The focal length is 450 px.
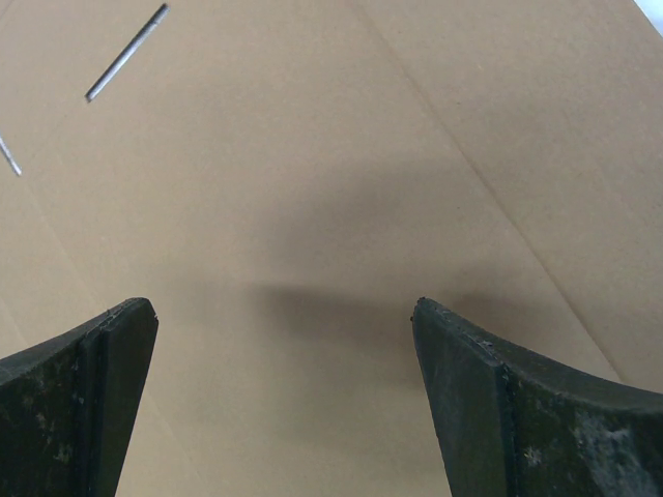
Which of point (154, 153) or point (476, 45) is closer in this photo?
point (476, 45)

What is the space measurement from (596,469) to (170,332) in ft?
0.609

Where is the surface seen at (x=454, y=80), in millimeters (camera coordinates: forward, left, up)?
(161, -43, 59)

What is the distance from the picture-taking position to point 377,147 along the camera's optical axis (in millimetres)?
171

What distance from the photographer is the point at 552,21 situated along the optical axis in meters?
0.151

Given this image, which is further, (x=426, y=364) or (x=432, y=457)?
(x=432, y=457)

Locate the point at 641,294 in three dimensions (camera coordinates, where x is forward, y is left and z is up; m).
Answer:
(0.153, -0.101, -0.015)

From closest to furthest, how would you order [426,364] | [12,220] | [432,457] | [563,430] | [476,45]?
1. [563,430]
2. [426,364]
3. [476,45]
4. [432,457]
5. [12,220]

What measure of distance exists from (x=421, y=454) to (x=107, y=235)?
17.3 centimetres

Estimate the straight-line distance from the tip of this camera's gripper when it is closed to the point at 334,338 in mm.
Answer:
44

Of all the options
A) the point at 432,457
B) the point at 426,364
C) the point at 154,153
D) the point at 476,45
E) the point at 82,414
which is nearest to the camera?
the point at 82,414

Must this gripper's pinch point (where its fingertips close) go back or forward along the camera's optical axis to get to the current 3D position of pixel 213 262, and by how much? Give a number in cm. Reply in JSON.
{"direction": "forward", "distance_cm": 4.9}

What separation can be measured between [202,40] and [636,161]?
0.167 metres

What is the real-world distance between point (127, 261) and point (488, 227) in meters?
0.162

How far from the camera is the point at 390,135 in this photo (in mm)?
169

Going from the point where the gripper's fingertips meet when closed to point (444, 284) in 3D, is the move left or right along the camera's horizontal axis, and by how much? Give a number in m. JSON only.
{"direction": "right", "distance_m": 0.058}

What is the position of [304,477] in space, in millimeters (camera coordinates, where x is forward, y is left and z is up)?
(197, 12, -101)

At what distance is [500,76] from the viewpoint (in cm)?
15.7

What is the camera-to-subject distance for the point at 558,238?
15.8 cm

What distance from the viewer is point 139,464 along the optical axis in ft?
0.736

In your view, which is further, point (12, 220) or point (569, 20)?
point (12, 220)

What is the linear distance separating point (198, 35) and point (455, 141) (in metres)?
0.115

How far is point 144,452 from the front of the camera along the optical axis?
222 millimetres

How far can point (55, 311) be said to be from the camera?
229 mm

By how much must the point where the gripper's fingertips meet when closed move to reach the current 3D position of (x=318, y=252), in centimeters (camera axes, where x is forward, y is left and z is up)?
(3.4, -1.1, 1.8)

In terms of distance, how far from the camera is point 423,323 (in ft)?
0.458

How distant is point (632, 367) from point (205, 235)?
0.168 metres
